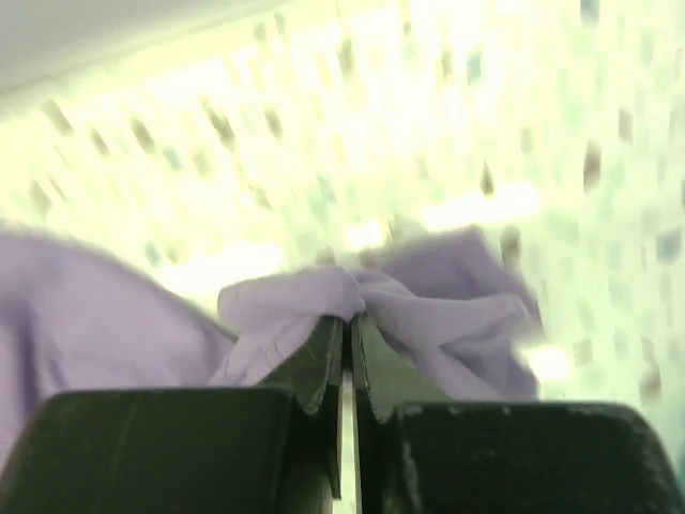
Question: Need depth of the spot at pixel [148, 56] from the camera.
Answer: Roughly 30.7 centimeters.

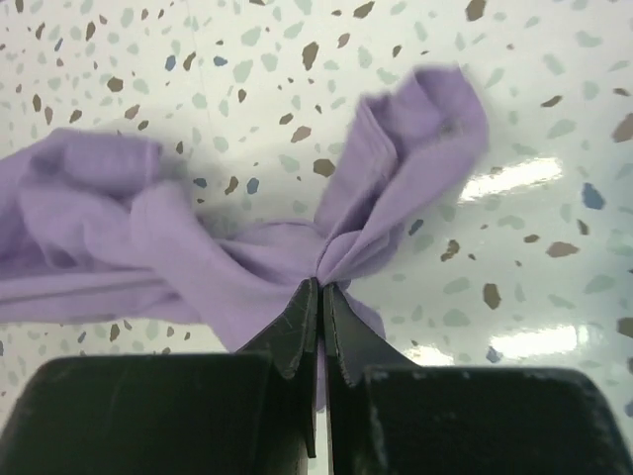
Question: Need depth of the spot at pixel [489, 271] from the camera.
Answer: Roughly 30.7 centimeters.

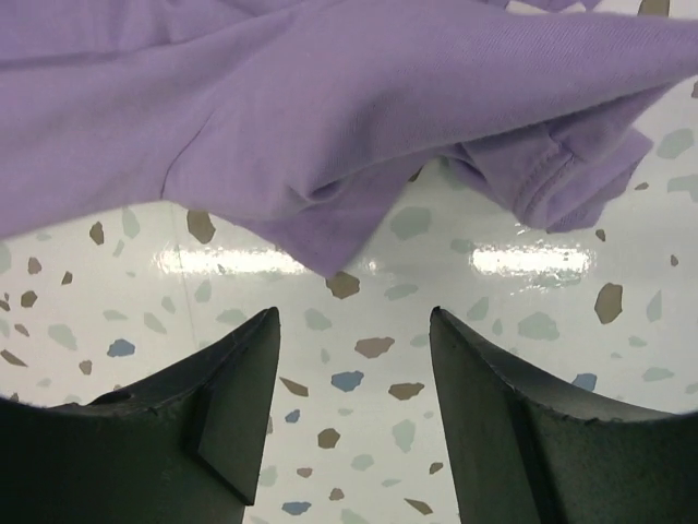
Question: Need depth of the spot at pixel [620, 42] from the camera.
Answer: Roughly 8.5 centimeters.

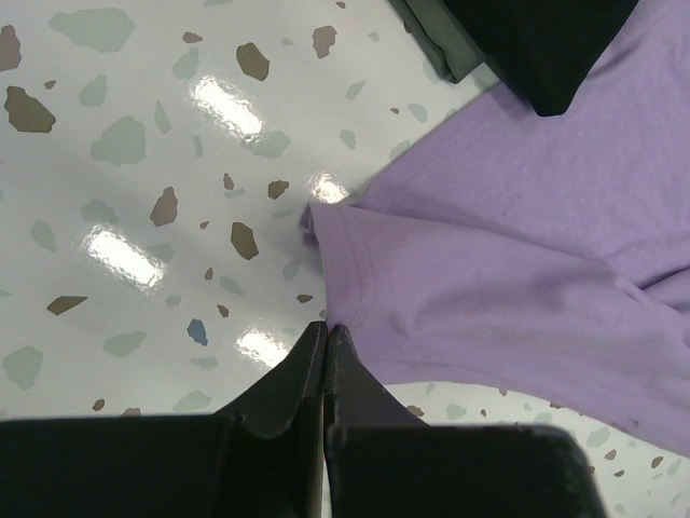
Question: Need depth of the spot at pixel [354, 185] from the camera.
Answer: Roughly 23.6 centimeters.

